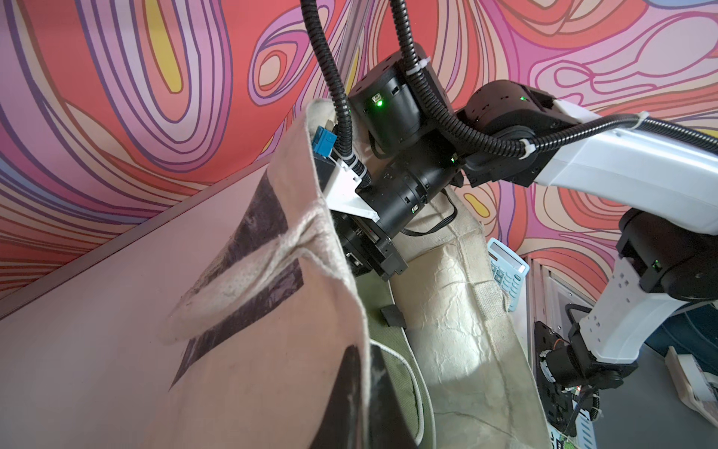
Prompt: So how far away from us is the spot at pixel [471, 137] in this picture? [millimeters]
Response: Relative to the camera, the spot at pixel [471, 137] sits at a depth of 196 mm.

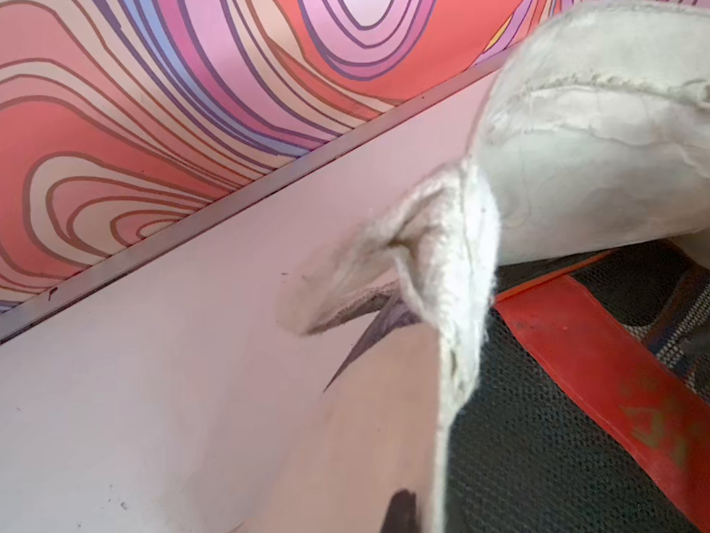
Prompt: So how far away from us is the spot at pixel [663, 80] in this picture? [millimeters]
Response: Relative to the camera, the spot at pixel [663, 80] sits at a depth of 177 mm.

